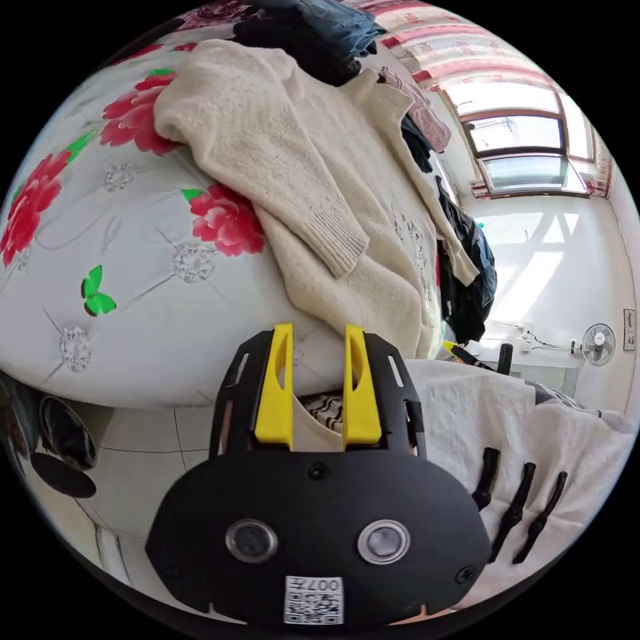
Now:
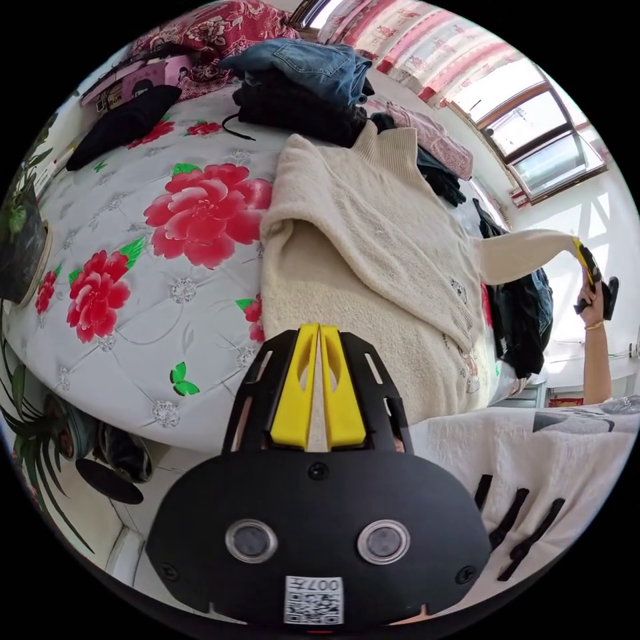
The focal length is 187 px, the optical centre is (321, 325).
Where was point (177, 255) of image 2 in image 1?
[124, 142]
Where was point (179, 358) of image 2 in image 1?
[95, 260]
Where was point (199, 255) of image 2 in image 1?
[150, 142]
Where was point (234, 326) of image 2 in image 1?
[174, 219]
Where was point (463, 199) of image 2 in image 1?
[429, 170]
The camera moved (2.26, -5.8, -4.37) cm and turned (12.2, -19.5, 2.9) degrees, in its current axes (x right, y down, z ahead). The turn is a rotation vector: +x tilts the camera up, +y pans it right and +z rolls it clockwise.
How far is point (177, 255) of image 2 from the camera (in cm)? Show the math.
In image 1: (124, 142)
Lens distortion: too large to triangulate
Depth ≈ 19.7 cm
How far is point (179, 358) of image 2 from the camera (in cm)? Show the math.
In image 1: (95, 260)
Lens distortion: too large to triangulate
Depth ≈ 17.8 cm
